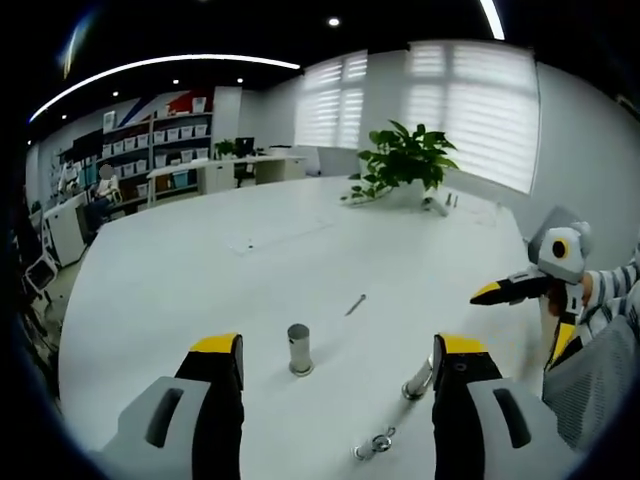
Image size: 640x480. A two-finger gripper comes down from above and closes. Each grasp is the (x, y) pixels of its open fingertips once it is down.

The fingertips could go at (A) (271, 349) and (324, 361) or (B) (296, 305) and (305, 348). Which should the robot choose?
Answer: A

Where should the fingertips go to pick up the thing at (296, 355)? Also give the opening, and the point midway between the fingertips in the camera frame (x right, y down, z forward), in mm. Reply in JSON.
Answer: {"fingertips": [[278, 351], [320, 350]], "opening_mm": 41, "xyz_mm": [-34, 103, 185]}

